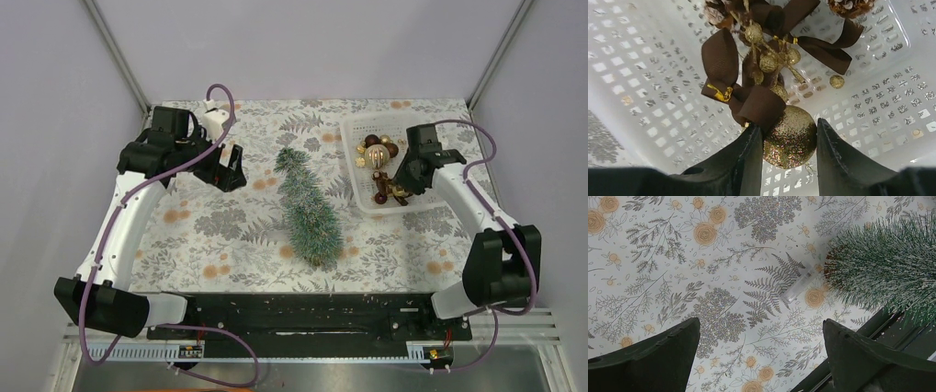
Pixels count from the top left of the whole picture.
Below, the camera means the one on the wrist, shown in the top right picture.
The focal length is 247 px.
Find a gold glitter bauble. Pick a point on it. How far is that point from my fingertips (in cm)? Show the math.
Where the fingertips would meet: pixel (788, 126), depth ≈ 14.9 cm
Gold glitter bauble: pixel (789, 142), depth ≈ 13.6 cm
Ahead = object depth - fingertip depth = 13.6 - 14.9 = -1.3 cm
Right of the fingertips ≈ 0.1 cm
Down from the fingertips ≈ 0.7 cm
Straight-line distance = sqrt(ahead^2 + right^2 + down^2) = sqrt((-1.3)^2 + 0.1^2 + 0.7^2) = 1.5 cm
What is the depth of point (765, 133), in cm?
13.8
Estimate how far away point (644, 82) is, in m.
0.21
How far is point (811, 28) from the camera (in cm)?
22.9
